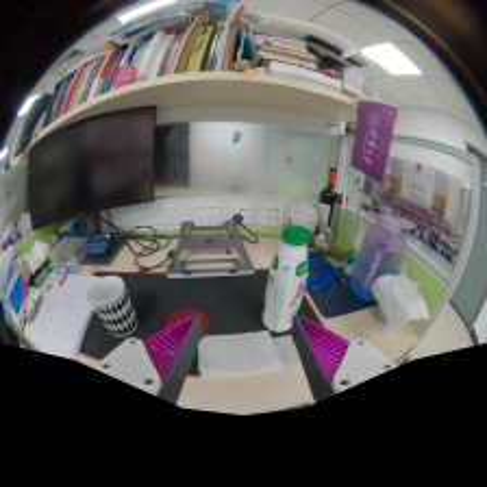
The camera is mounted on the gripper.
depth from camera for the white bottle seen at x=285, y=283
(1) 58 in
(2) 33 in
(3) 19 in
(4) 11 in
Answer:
(4) 11 in
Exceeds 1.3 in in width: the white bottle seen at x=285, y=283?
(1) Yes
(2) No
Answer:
(1) Yes
